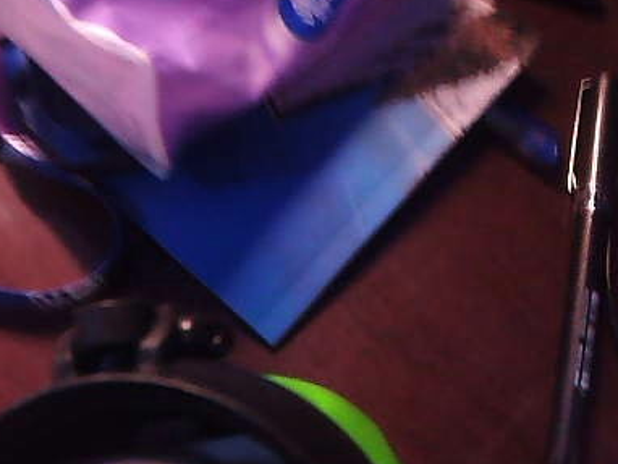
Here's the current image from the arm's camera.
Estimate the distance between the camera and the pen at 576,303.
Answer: 0.242 meters, roughly.
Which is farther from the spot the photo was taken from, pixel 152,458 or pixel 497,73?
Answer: Pixel 497,73 is further away.
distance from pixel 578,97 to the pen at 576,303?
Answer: Close to 0.079 meters.
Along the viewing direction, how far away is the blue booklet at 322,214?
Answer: Roughly 0.254 meters.
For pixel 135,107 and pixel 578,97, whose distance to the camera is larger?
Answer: Pixel 578,97 is further away.
